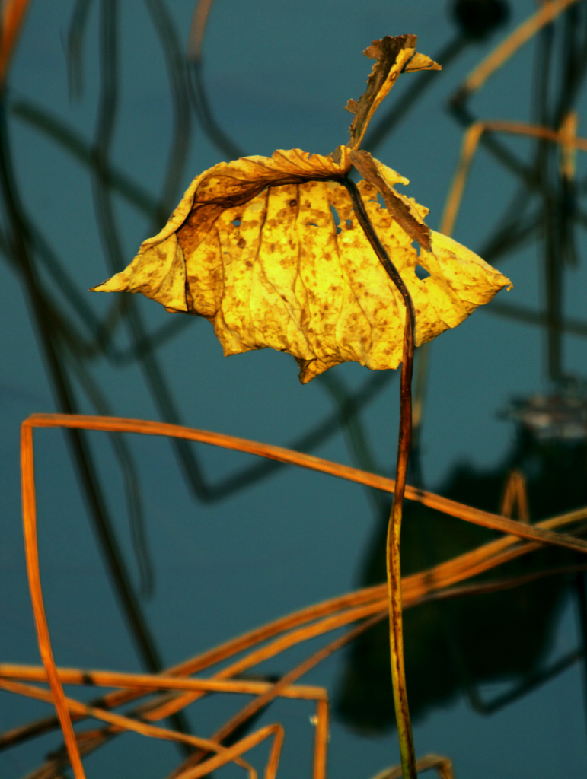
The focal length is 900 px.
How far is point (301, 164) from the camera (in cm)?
50.8
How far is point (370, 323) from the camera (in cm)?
56.1
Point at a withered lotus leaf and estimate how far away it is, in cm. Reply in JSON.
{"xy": [308, 254], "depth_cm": 57.0}
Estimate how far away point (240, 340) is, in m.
0.576
